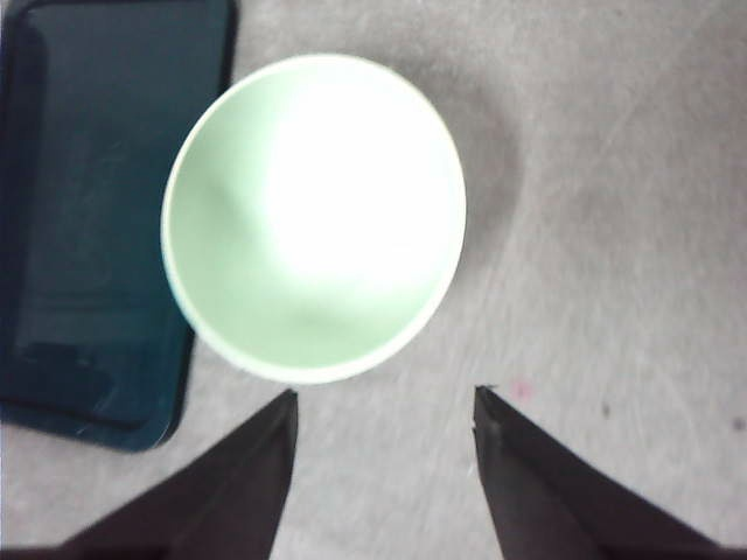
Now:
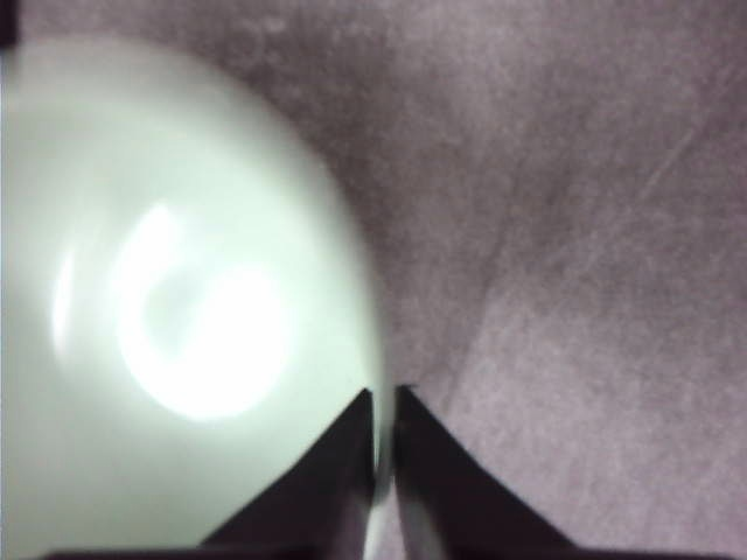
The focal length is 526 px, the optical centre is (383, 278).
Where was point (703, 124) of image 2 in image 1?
[636, 111]
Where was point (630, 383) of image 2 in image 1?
[606, 262]
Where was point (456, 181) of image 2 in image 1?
[496, 149]
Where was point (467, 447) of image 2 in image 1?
[506, 311]
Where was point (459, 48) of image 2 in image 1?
[496, 77]
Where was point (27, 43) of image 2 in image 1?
[237, 83]
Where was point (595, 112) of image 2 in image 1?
[575, 107]
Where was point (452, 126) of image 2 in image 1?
[493, 118]
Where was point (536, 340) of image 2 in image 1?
[547, 240]
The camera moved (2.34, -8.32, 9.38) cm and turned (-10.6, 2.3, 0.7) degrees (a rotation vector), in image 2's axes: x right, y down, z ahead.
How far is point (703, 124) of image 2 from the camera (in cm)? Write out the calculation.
Match in image 1: (636, 111)
Lens distortion: small
Without the rotation = (636, 111) rotated by (10.6, -2.3, -0.7) degrees = (627, -3)
Disparity in y = -3 - 124 = -127 px
Pixels from centre = -3 - 278 = -281 px
Depth = (focal length * move down - pixels from centre * move ahead) / disparity = (526 * (-8.32) - (-281) * 9.38) / (-127) = (-4376.32 - (-2635.78)) / (-127) = -1740.54 / (-127) = 13.7 cm
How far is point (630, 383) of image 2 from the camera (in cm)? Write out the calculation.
Match in image 1: (606, 262)
Lens distortion: small
Without the rotation = (606, 262) rotated by (10.6, -2.3, -0.7) degrees = (586, 161)
Disparity in y = 161 - 383 = -222 px
Pixels from centre = 161 - 278 = -117 px
Depth = (focal length * move down - pixels from centre * move ahead) / disparity = (526 * (-8.32) - (-117) * 9.38) / (-222) = (-4376.32 - (-1097.46)) / (-222) = -3278.86 / (-222) = 14.8 cm
